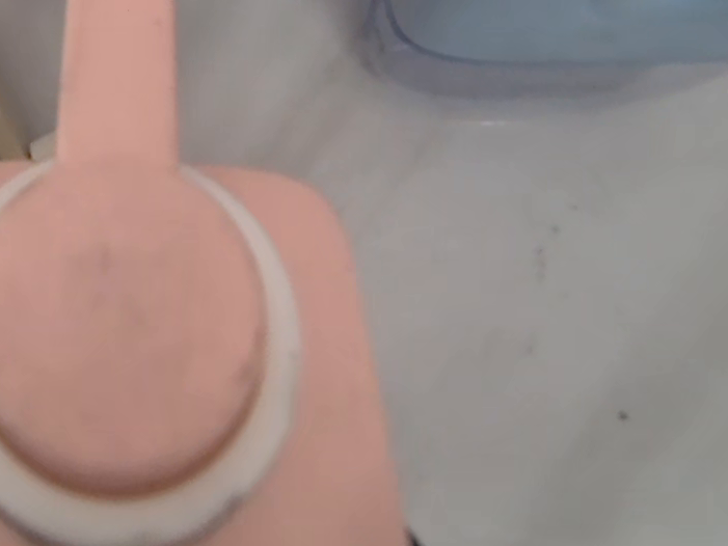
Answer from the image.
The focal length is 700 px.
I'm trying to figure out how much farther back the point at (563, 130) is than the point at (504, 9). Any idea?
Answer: 1.9 inches
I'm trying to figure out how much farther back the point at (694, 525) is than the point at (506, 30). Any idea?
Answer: 1.7 inches
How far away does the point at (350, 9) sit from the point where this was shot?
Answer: 5.3 inches
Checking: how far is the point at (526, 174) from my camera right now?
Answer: 5.5 inches
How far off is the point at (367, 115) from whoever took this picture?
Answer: 5.4 inches
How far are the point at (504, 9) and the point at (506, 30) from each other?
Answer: 0.2 inches
